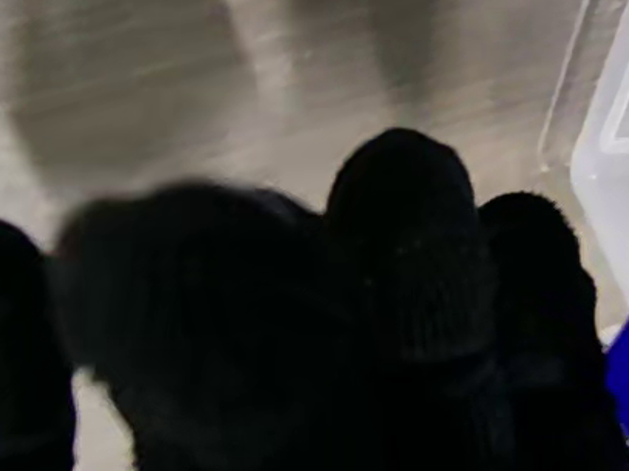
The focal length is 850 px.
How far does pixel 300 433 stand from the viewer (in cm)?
7.7

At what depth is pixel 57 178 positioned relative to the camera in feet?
0.442

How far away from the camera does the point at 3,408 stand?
0.101 meters

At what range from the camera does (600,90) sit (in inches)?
5.92

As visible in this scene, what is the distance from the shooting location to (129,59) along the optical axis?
0.121 meters

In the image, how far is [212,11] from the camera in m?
0.118

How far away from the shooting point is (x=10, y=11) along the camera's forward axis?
110 mm

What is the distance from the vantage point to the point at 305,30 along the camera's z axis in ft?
0.409

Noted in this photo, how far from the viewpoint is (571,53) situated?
0.144m
